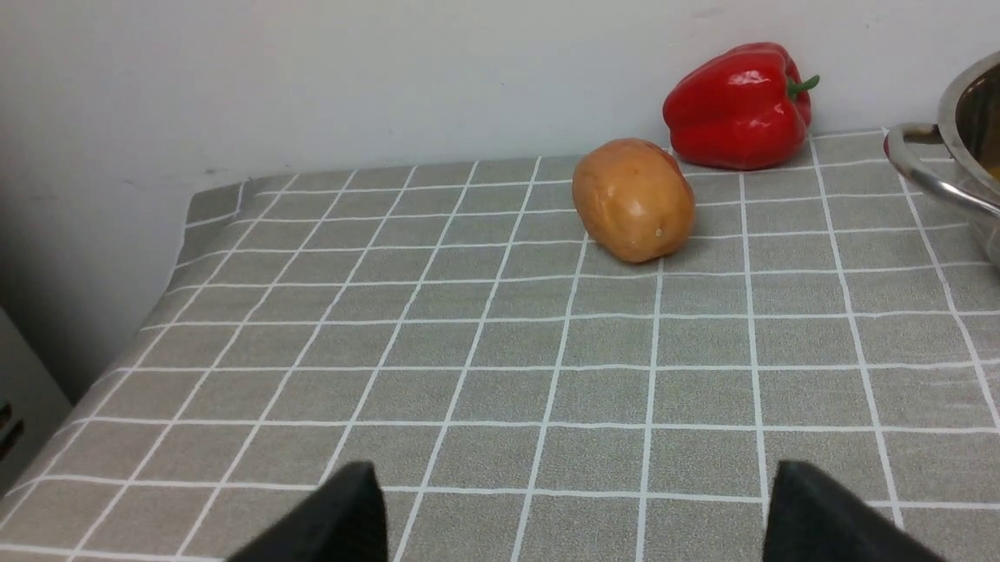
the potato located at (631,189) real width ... 5.5 centimeters
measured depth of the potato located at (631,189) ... 39.0 centimeters
